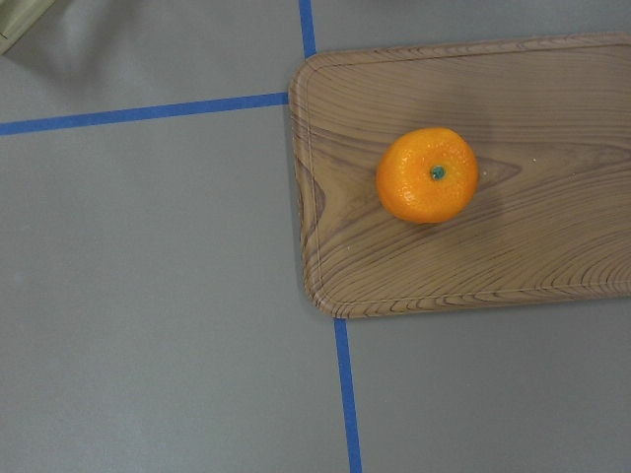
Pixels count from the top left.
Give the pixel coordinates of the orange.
column 428, row 173
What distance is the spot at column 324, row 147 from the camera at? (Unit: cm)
Somewhere near 37.4 centimeters.
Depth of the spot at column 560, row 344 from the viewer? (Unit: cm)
Close to 38.3 centimeters.
